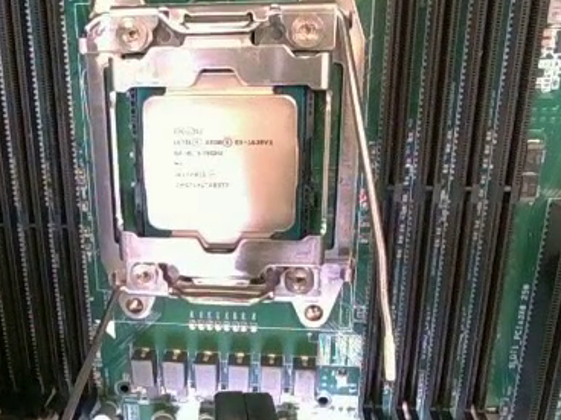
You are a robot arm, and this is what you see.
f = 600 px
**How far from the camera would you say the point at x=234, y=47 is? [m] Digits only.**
0.161

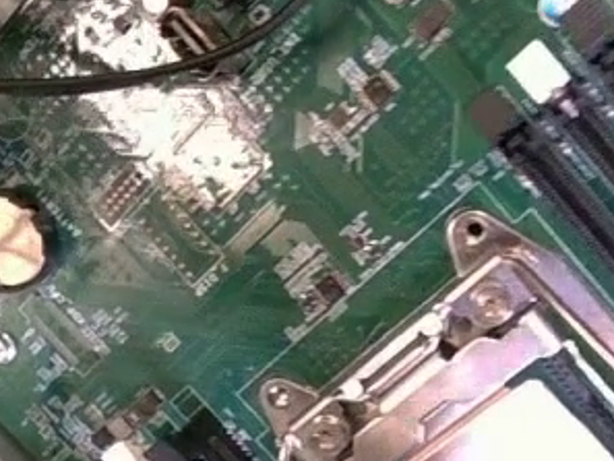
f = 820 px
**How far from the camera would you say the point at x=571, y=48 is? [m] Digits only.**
0.135

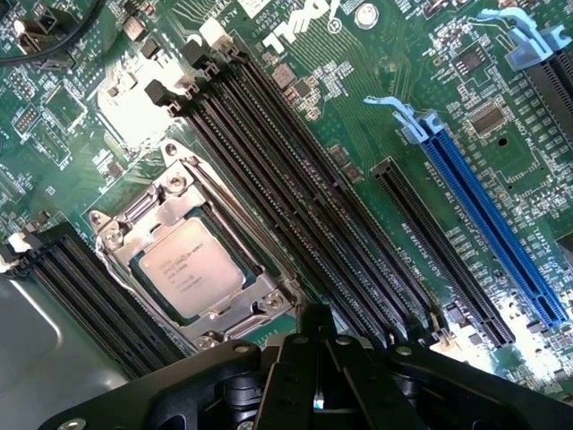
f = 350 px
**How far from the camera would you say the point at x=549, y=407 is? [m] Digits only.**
0.076

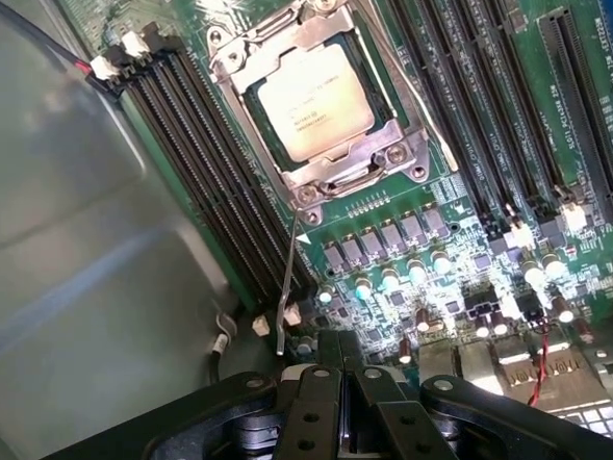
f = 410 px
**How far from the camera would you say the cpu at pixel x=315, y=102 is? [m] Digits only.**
0.180

